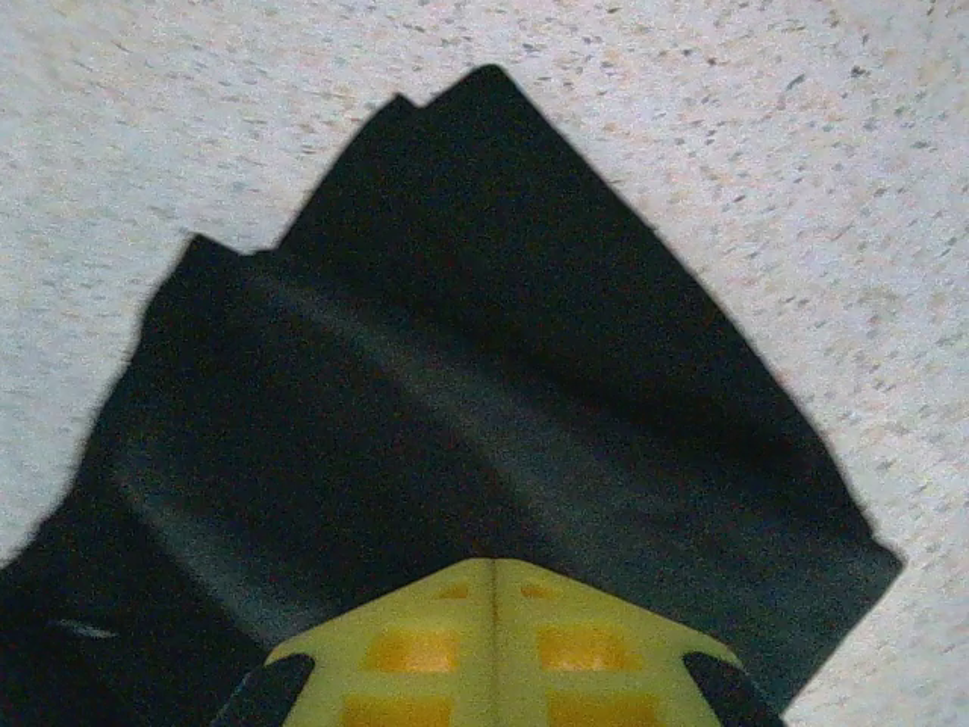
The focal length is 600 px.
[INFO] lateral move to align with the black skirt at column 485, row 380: Left 2 mm
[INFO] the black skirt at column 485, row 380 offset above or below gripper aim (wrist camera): Up 4 mm
